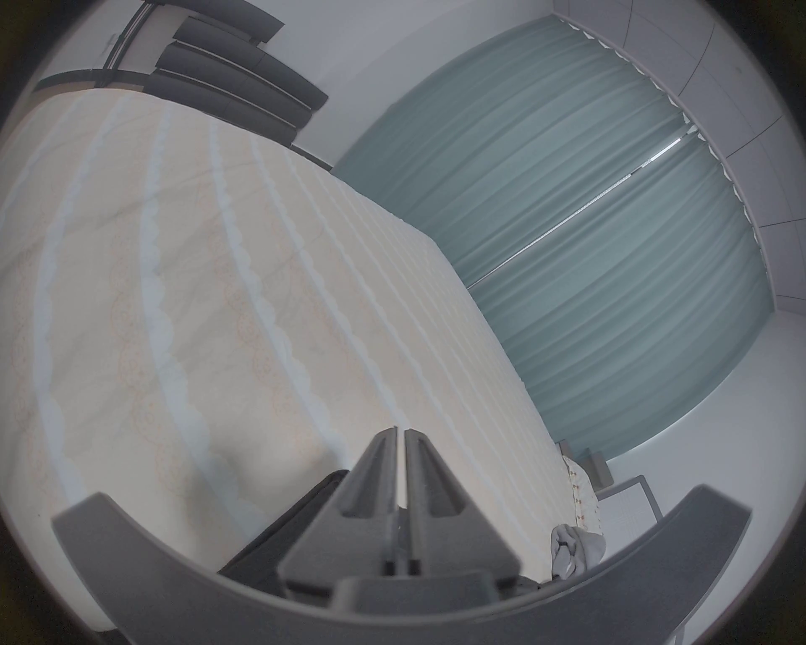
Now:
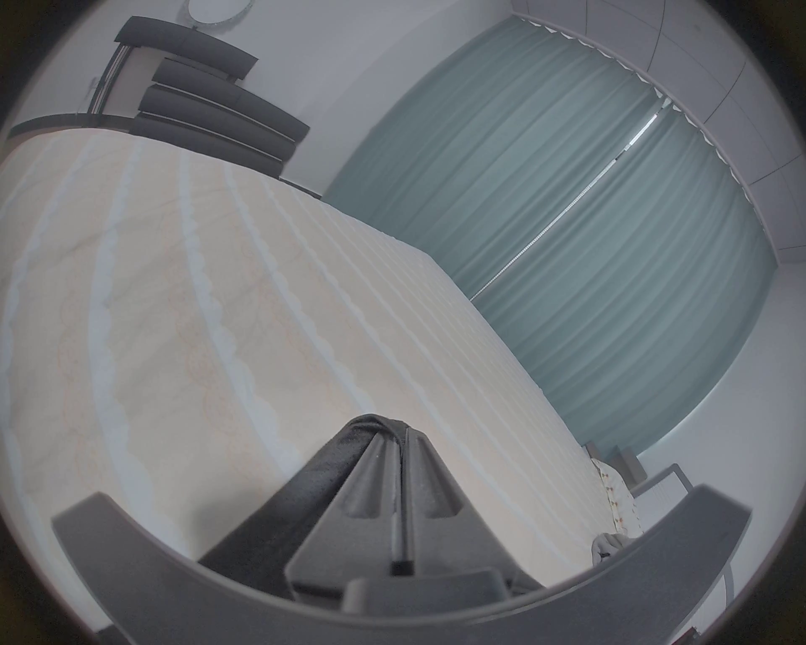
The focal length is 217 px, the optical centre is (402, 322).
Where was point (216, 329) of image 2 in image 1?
[258, 299]
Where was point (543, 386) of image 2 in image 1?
[526, 380]
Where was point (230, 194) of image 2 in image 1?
[258, 168]
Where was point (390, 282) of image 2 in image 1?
[397, 266]
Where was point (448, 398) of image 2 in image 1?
[439, 376]
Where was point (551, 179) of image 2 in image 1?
[564, 182]
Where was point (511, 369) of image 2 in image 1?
[498, 359]
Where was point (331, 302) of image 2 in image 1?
[349, 281]
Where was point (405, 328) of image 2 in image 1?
[408, 311]
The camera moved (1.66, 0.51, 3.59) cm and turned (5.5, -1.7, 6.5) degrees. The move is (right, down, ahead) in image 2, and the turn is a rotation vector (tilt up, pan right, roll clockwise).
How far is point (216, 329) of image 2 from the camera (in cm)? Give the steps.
In image 1: (258, 299)
Lens distortion: too large to triangulate
Estimated depth: about 11.8 cm
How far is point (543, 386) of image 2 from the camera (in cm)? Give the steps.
In image 1: (526, 380)
Lens distortion: too large to triangulate
Estimated depth: about 117.4 cm
